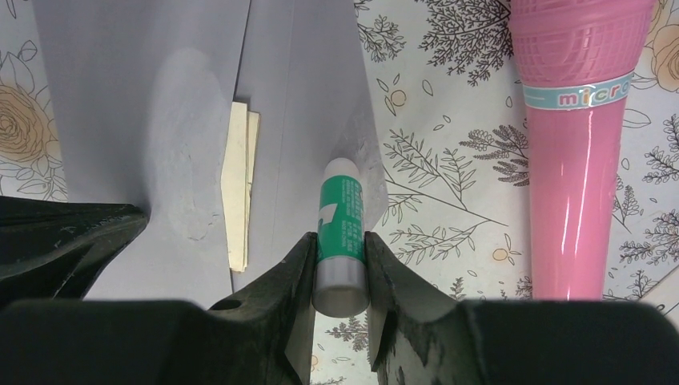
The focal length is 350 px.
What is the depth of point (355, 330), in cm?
22.1
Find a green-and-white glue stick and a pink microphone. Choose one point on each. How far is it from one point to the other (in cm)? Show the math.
Green-and-white glue stick: pixel (340, 286), depth ≈ 11.1 cm
Pink microphone: pixel (578, 38), depth ≈ 11.6 cm
Offset in the image plane ≈ 11.5 cm
Depth offset = 11.6 − 11.1 = 0.5 cm
Straight-line distance = √(offset in the image plane² + depth offset²) = √(11.5² + 0.5²) = 11.5 cm
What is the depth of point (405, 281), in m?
0.09
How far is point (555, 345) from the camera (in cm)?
3.0
